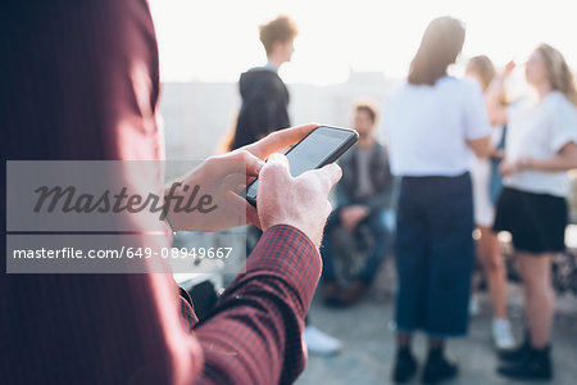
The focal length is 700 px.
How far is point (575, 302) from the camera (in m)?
3.92
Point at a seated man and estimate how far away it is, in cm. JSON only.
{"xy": [359, 207], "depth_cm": 441.1}
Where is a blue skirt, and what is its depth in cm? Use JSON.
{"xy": [435, 254], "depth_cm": 298.0}
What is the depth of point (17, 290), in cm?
120.0
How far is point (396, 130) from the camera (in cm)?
301.1
